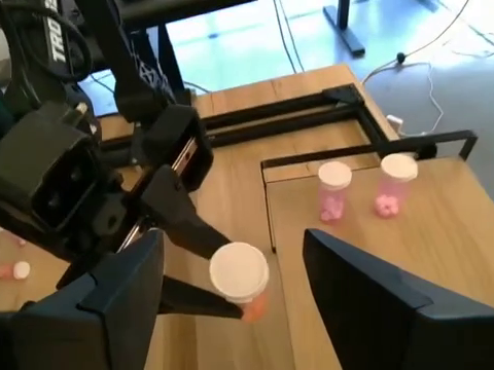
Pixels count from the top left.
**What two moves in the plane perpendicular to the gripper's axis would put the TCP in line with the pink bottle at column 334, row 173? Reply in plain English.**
Move the gripper 96 mm to the right and 32 mm down.

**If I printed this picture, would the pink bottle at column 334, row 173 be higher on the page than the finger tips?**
Yes.

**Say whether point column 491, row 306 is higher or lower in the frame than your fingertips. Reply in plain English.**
Point column 491, row 306 is lower in the frame.

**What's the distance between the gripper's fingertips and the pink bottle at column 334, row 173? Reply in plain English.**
I estimate 196 mm.

